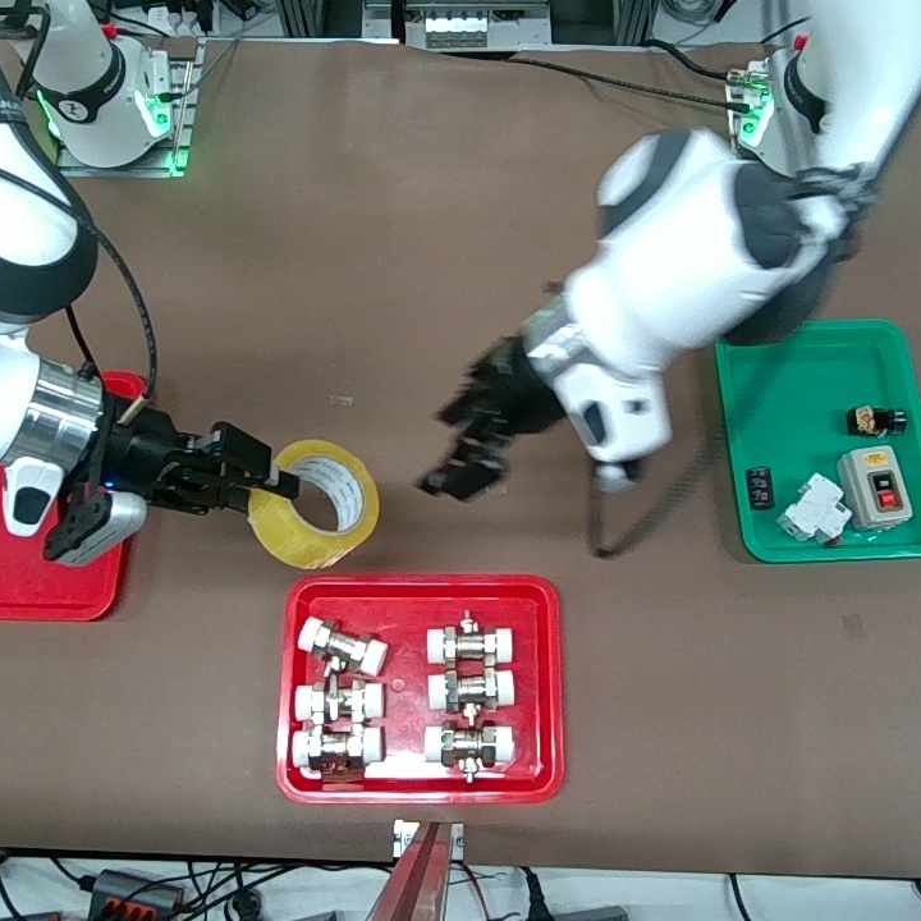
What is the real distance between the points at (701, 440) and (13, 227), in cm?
87.3
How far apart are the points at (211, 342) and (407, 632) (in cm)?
49.5
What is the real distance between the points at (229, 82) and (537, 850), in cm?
119.4
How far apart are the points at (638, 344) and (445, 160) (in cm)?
82.7
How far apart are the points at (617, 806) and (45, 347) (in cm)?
97.1
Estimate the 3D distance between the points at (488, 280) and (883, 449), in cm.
57.7
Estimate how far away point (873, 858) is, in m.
0.961
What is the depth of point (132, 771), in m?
0.991
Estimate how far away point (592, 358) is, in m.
0.558
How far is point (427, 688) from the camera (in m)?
0.982
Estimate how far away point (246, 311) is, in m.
1.192
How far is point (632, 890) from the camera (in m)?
0.953
